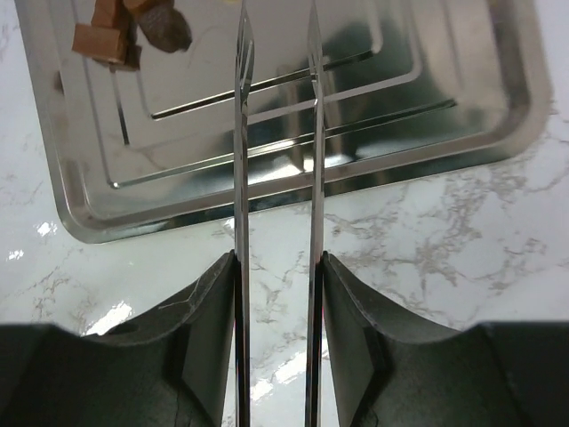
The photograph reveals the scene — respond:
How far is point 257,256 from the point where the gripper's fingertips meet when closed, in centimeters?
10.4

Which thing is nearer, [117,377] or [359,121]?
[117,377]

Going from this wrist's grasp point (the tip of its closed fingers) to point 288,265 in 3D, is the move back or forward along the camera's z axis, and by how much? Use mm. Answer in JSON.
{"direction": "forward", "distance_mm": 98}

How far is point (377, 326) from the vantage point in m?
0.075

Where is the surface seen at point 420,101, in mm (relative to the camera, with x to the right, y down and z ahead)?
(89, -72, 223)

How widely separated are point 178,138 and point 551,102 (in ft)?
0.794

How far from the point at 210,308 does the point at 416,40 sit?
0.216m

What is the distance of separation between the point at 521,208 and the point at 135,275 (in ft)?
0.905

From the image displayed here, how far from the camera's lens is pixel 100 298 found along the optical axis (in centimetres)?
28.1

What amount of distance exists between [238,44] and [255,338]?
21.2 cm

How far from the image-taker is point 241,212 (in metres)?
0.245

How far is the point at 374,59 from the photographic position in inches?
8.98

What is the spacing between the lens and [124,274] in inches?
10.84

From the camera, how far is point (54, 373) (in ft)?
0.119

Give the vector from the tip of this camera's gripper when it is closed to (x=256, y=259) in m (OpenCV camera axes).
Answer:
(-0.017, 0.012, 0.102)

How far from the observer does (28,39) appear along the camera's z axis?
27.5cm

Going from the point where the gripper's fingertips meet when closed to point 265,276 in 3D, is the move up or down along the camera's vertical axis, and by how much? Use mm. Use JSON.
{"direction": "down", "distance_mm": 24}

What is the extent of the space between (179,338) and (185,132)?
0.707ft

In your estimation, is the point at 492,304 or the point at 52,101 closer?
the point at 492,304

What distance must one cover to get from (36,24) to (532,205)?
1.265 ft

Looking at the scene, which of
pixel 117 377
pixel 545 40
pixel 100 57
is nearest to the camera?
pixel 117 377

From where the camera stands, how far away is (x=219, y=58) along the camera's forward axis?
0.251 meters

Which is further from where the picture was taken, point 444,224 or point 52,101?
point 52,101

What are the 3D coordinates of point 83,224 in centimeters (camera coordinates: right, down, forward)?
(-15.7, 0.8, 27.2)

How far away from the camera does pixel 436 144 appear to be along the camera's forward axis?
22.1 centimetres

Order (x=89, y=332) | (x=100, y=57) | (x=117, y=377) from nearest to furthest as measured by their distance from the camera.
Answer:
(x=117, y=377), (x=100, y=57), (x=89, y=332)

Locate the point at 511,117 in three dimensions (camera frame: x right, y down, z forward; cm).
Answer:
(13.9, -5.8, 20.8)
